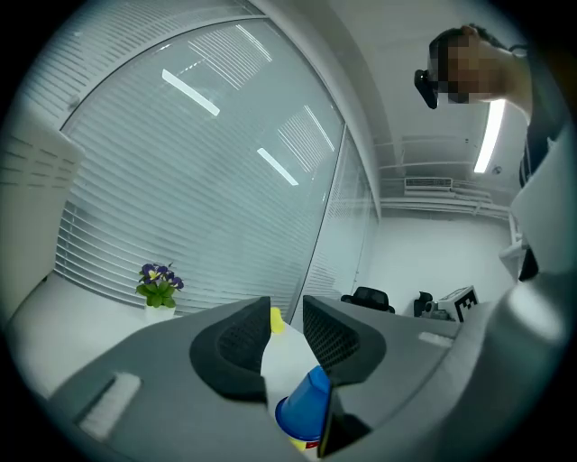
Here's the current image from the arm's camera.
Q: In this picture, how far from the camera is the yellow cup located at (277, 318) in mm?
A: It's roughly 433 millimeters from the lens.
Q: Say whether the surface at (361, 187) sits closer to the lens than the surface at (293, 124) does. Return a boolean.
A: False
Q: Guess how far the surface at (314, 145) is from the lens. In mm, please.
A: I'd estimate 703 millimeters.
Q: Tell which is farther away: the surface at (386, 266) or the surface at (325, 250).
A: The surface at (386, 266) is further.
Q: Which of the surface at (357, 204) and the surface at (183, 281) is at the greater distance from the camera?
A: The surface at (357, 204) is farther.
